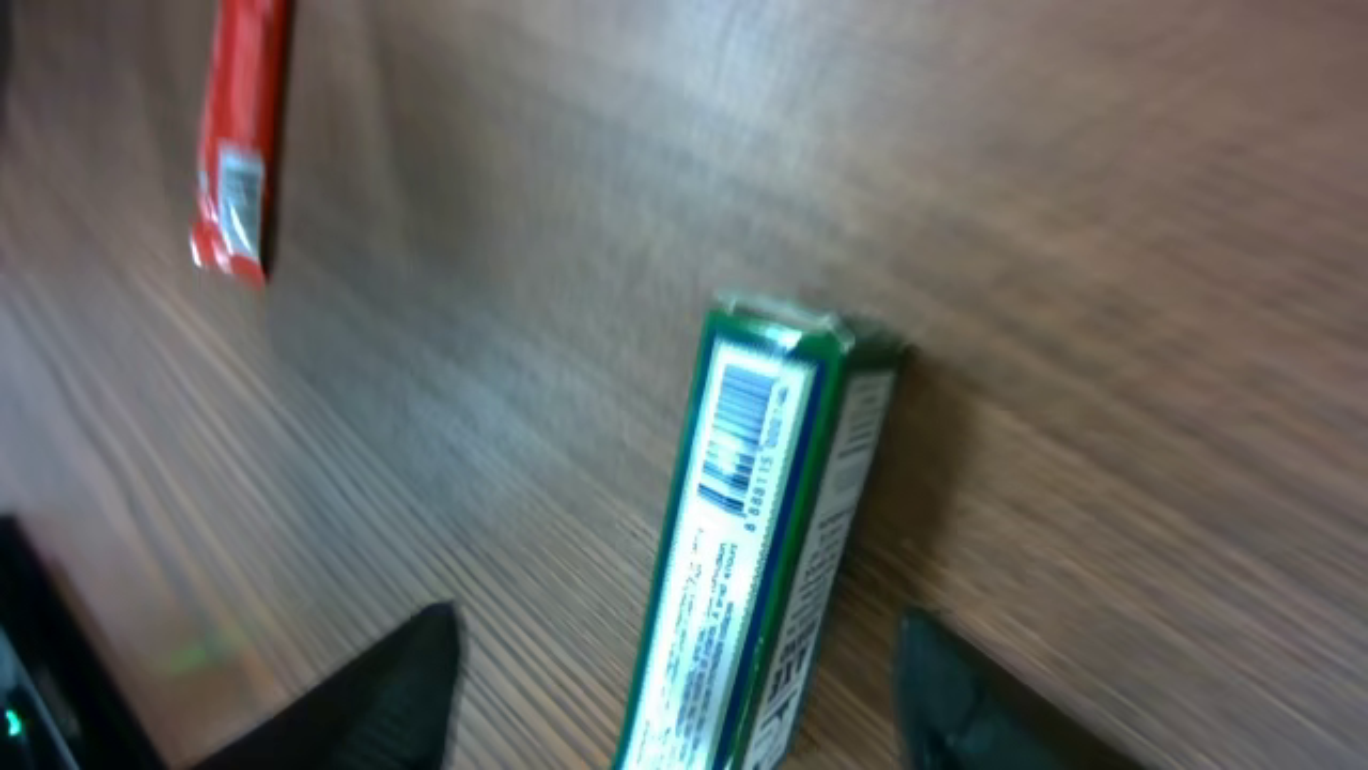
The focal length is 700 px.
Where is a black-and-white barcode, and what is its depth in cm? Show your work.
Location: (749, 386)
Edge pixels: (717, 508), (750, 371)
Span in the image = √((750 − 717)² + (508 − 371)²) = 141 px
Physical span ≈ 2.3 cm
Depth = focal length × physical span ÷ span in the image = 700 × 2.3 ÷ 141 = 11.4 cm
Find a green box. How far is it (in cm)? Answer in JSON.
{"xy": [796, 373], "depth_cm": 10.5}
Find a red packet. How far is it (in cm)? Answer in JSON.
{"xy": [236, 135], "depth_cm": 22.2}
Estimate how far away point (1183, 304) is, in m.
0.107
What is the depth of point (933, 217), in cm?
12.5
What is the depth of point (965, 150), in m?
0.121
